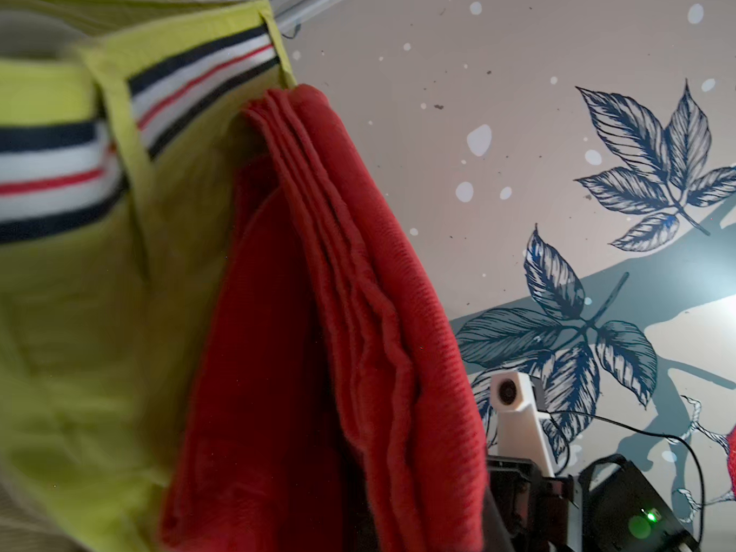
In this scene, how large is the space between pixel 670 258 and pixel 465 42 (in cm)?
34.8

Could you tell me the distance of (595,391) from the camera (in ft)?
1.54

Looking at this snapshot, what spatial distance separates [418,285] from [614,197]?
0.43 meters

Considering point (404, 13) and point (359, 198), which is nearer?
point (359, 198)

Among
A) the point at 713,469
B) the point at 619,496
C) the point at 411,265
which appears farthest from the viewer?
the point at 713,469

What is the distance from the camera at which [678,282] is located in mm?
398

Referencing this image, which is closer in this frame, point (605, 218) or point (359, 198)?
point (359, 198)

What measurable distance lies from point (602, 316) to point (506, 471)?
0.917 feet

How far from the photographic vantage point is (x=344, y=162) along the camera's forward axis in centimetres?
11.1

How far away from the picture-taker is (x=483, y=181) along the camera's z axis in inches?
17.19

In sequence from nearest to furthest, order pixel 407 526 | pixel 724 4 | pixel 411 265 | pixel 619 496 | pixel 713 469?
pixel 407 526, pixel 411 265, pixel 619 496, pixel 724 4, pixel 713 469

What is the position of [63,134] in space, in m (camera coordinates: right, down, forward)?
(-0.055, -0.025, 0.076)

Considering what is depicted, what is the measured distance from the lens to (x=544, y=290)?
451mm

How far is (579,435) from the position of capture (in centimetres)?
49.3

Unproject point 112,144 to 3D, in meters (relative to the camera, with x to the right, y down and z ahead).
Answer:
(-0.054, -0.027, 0.087)

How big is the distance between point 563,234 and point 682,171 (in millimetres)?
145

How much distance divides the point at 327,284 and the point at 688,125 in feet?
1.55

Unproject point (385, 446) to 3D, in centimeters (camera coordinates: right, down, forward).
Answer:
(0.4, 3.4, 7.8)

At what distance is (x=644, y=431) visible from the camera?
463mm

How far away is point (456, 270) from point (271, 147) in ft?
1.28

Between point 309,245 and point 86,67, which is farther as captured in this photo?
point 309,245

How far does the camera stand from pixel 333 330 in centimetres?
9.6

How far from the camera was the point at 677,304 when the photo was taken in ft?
1.33
